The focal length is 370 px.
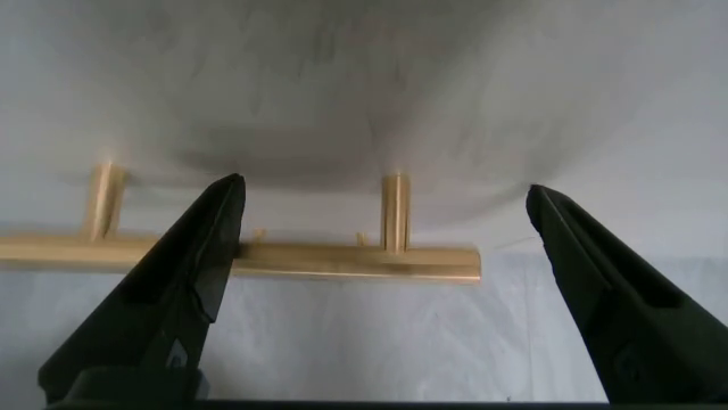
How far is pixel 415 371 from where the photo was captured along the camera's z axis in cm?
48.4

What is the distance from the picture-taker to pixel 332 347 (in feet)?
1.582

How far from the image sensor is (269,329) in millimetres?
481

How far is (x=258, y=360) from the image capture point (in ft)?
1.555

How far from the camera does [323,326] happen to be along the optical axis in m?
0.486

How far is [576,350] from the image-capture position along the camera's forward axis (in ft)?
1.654

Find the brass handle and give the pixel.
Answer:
[341, 260]

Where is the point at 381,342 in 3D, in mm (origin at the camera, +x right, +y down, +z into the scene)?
(24, 180, 487)

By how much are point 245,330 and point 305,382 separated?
10.1cm

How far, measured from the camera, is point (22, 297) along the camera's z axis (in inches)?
18.57

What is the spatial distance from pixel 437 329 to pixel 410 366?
0.059m

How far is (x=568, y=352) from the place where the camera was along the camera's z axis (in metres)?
0.503

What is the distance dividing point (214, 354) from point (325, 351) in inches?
5.54

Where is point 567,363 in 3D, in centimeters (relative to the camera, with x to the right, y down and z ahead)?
(27.5, 21.6, 50.1)

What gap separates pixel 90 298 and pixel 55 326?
0.052m
